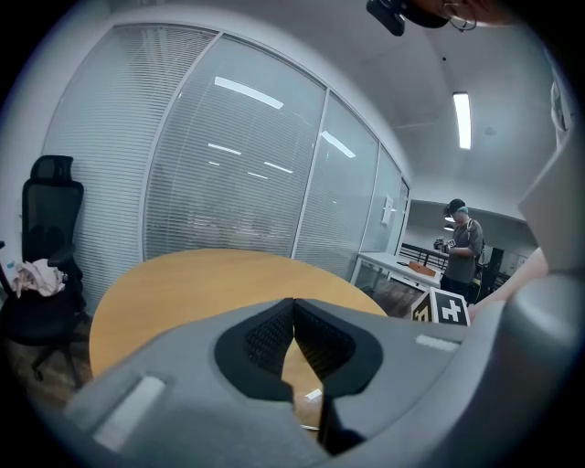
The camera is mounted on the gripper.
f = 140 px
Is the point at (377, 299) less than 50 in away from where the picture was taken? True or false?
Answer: False
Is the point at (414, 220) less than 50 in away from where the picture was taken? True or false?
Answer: False
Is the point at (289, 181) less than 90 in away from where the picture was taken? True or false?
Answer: True
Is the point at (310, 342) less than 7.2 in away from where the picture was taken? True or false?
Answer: True
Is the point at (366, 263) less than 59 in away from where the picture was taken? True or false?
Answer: False
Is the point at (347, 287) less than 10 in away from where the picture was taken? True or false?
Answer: False
